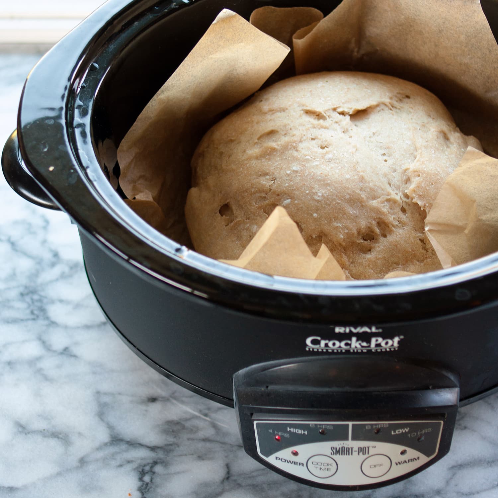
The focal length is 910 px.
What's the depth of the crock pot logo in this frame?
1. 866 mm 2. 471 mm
2

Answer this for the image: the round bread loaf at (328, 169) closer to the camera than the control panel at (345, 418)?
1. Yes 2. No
2

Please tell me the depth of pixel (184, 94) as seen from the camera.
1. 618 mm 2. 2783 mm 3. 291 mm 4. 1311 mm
1

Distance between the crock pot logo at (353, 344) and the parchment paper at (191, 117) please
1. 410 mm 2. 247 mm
2

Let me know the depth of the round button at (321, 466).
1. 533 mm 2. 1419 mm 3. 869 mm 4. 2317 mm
1

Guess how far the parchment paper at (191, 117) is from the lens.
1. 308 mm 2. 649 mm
2

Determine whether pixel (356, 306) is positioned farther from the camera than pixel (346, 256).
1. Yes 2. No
2

